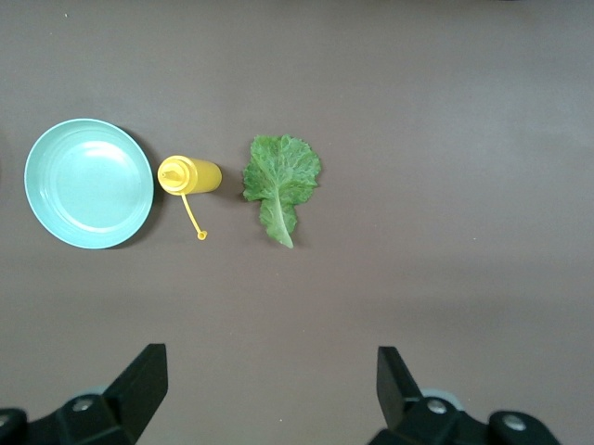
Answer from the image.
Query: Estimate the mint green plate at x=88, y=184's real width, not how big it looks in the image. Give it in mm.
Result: 198 mm
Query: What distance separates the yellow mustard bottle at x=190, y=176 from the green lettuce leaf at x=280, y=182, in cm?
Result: 15.7 cm
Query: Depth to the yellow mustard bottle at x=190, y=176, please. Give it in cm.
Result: 42.4 cm
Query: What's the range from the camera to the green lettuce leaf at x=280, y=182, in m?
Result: 0.544 m
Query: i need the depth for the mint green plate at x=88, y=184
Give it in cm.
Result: 56.5 cm
